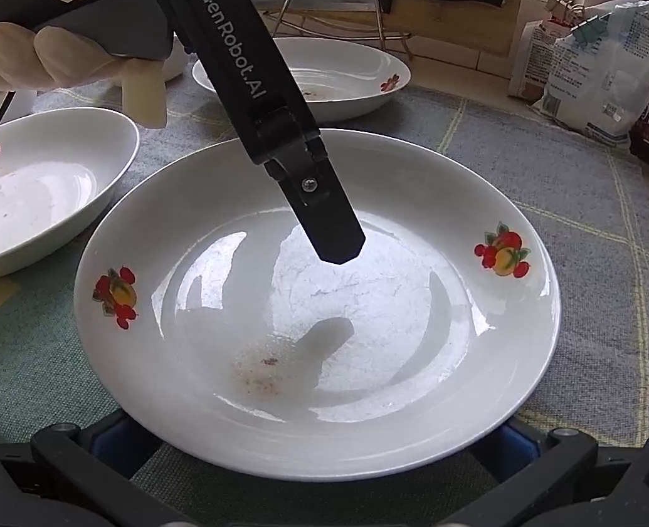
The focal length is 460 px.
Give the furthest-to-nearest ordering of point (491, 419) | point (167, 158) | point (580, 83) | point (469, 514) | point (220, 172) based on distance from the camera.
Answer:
1. point (580, 83)
2. point (167, 158)
3. point (220, 172)
4. point (491, 419)
5. point (469, 514)

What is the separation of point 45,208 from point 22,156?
0.081m

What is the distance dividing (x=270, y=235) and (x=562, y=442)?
0.147 meters

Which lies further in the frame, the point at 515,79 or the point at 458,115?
the point at 515,79

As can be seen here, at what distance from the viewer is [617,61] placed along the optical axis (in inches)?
13.15

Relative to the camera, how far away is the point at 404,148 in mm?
210

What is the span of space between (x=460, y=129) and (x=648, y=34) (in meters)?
0.209

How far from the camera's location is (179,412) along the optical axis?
0.121 m

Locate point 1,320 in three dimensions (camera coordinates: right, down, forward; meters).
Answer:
(-0.158, 0.026, 0.188)

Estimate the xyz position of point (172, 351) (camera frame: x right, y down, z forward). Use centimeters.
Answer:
(-5.2, 3.0, 15.3)

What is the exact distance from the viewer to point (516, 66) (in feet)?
1.392

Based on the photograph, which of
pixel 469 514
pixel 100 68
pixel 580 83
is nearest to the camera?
pixel 469 514

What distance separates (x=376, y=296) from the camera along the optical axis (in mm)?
181

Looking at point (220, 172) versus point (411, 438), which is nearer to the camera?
point (411, 438)

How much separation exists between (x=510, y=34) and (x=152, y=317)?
40.5 cm

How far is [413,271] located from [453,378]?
2.23 inches

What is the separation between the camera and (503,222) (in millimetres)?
179

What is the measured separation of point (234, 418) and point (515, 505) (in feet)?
0.313

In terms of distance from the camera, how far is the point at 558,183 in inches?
12.23

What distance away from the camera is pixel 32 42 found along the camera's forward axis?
0.417ft

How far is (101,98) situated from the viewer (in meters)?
0.393

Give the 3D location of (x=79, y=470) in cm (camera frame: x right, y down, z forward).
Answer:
(-4.2, 3.5, 6.7)

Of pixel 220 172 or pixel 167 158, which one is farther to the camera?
pixel 167 158
